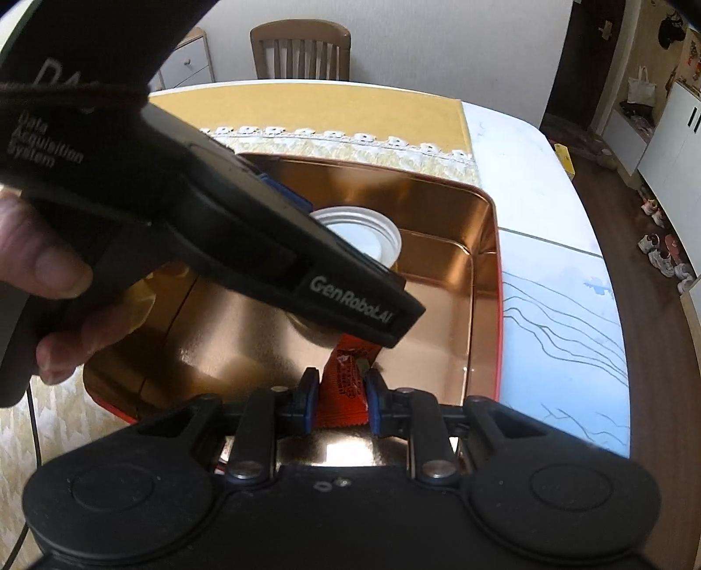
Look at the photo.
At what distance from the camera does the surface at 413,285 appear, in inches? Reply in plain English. The surface at 413,285 is at a depth of 8.5 in.
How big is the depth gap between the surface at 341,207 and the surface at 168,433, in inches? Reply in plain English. The depth gap between the surface at 168,433 and the farther surface at 341,207 is 5.4 in.
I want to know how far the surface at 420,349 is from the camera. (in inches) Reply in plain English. In this image, the depth of the surface at 420,349 is roughly 7.4 in.
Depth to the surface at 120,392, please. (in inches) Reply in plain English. Seen from the camera, the surface at 120,392 lies at a depth of 5.5 in.
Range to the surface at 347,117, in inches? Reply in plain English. The z-distance from the camera to the surface at 347,117 is 13.8 in.
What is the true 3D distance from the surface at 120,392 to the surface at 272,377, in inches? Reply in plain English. The actual distance between the surface at 120,392 and the surface at 272,377 is close to 3.5 in.
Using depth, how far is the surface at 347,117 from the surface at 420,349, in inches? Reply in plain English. The surface at 347,117 and the surface at 420,349 are 11.8 in apart.
